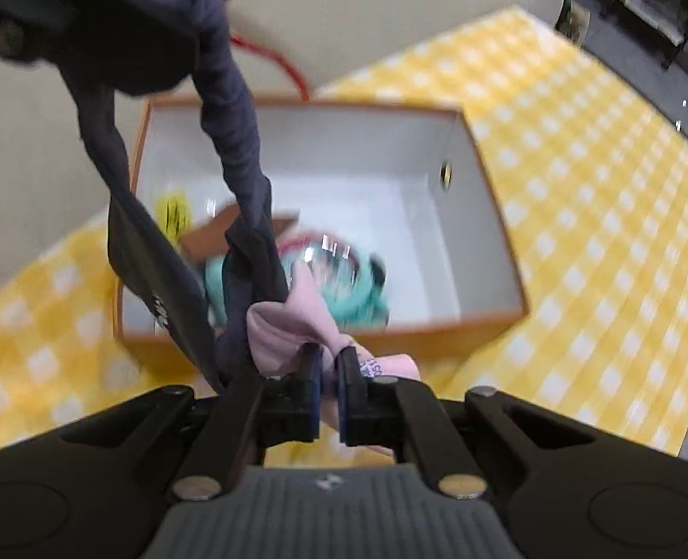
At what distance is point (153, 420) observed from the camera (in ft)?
0.267

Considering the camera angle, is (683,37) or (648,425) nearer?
(648,425)

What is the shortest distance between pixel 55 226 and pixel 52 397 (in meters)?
0.171

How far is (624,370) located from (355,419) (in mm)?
452

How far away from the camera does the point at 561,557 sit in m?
0.046

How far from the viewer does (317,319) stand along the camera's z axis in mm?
151

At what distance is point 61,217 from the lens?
1.274 ft

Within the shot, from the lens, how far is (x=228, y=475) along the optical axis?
0.063 meters

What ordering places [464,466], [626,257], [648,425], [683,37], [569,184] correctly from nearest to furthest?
1. [464,466]
2. [648,425]
3. [626,257]
4. [569,184]
5. [683,37]

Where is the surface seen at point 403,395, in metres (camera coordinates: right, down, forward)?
(0.014, 0.027, 0.103)

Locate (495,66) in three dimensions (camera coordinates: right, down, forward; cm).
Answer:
(23.3, -31.9, 60.7)

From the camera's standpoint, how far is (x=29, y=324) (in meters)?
0.334

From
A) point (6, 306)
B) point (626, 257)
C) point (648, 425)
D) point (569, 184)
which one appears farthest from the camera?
point (569, 184)

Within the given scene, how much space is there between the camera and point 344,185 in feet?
1.516

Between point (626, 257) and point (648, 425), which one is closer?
point (648, 425)

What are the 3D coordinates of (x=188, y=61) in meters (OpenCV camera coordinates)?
(-0.029, -0.040, 0.073)

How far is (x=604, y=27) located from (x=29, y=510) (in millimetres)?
2364

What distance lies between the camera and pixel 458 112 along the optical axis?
1.275ft

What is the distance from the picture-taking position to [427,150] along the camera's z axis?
1.439 feet

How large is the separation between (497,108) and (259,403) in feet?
1.906

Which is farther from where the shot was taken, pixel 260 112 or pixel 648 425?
pixel 648 425

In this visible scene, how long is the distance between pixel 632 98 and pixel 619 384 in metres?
0.562

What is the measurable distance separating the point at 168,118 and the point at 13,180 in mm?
220
